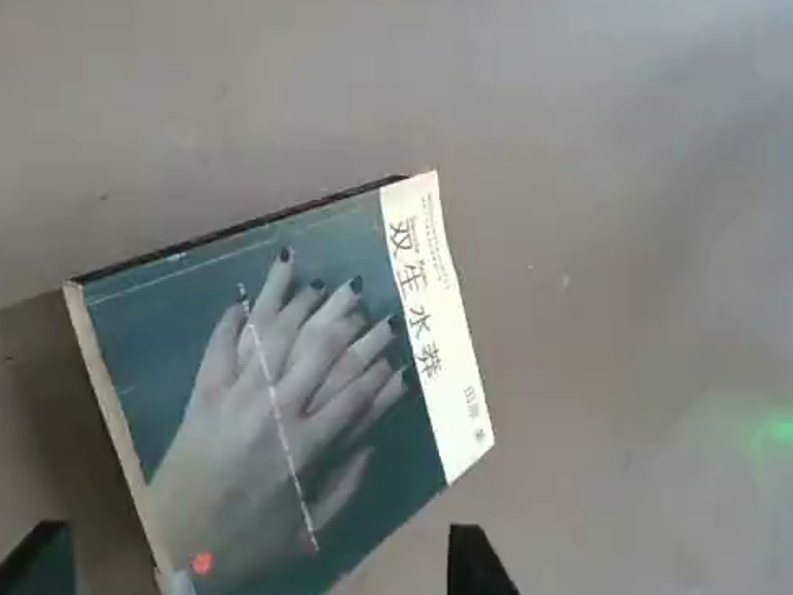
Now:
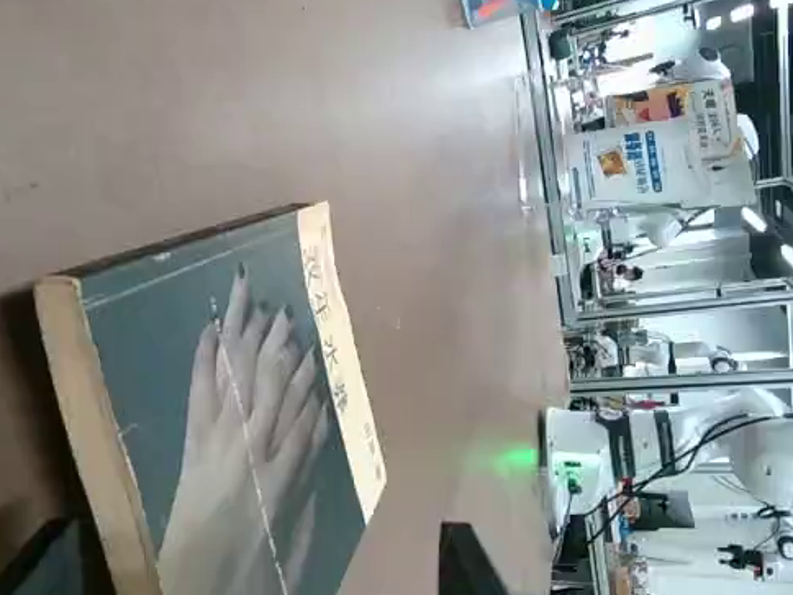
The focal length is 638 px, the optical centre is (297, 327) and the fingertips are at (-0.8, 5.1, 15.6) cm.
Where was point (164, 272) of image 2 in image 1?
[177, 269]
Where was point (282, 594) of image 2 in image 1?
[305, 527]
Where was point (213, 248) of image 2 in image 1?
[251, 239]
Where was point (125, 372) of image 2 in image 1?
[126, 349]
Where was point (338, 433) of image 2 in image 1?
[418, 396]
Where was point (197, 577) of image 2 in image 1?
[191, 504]
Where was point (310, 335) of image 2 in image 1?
[388, 305]
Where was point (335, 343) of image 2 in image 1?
[428, 310]
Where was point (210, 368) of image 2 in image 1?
[231, 342]
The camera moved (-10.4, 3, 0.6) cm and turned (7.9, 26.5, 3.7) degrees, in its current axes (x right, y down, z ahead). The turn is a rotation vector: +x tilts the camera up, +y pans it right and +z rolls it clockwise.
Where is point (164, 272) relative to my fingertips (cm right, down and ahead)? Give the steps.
In image 1: (177, 269)
Lens distortion: small
Without the rotation = (177, 269) rotated by (-7.9, -26.5, -3.7) degrees = (-187, 377)
Parallax in x = -187 - 164 = -351 px
Pixels from centre = -187 - 297 = -484 px
Depth = (focal length * move right - pixels from centre * move ahead) / parallax = (638 * (-10.4) - (-484) * 0.6) / (-351) = (-6635.2 - (-290.4)) / (-351) = -6344.8 / (-351) = 18.1 cm
Right of the camera = (x - centre x) * depth / focal length = (164 - 297) * 18.1 / 638 = -3.8 cm
Down from the camera = (y - centre y) * depth / focal length = (272 - 327) * 18.1 / 638 = -1.6 cm
Offset = (right, down, depth) - fingertips = (-3.8, -1.6, 18.1) - (-0.8, 5.1, 15.6) = (-3.0, -6.7, 2.5) cm
Would closing now pinch that exact spot? no
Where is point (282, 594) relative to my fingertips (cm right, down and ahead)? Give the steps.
In image 1: (305, 527)
Lens distortion: small
Without the rotation = (305, 527) rotated by (-7.9, -26.5, -3.7) degrees = (-1, 668)
Parallax in x = -1 - 282 = -283 px
Pixels from centre = -1 - 297 = -298 px
Depth = (focal length * move right - pixels from centre * move ahead) / parallax = (638 * (-10.4) - (-298) * 0.6) / (-283) = (-6635.2 - (-178.8)) / (-283) = -6456.4 / (-283) = 22.8 cm
Right of the camera = (x - centre x) * depth / focal length = (282 - 297) * 22.8 / 638 = -0.5 cm
Down from the camera = (y - centre y) * depth / focal length = (594 - 327) * 22.8 / 638 = 9.5 cm
Offset = (right, down, depth) - fingertips = (-0.5, 9.5, 22.8) - (-0.8, 5.1, 15.6) = (0.3, 4.4, 7.2) cm
Would closing now pinch that exact spot? no
